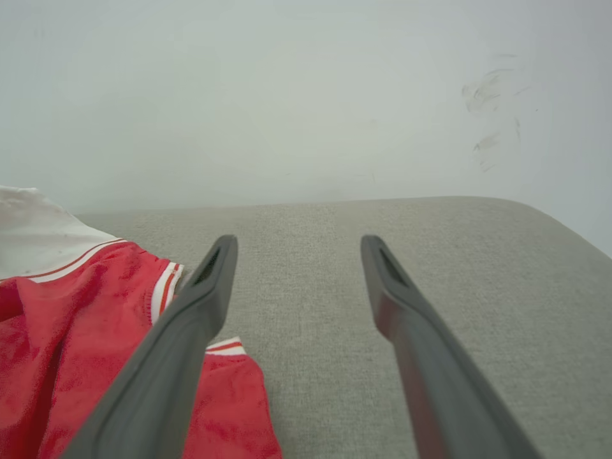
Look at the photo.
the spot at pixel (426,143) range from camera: 57.8 cm.
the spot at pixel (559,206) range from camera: 64.8 cm.
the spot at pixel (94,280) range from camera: 22.6 cm.
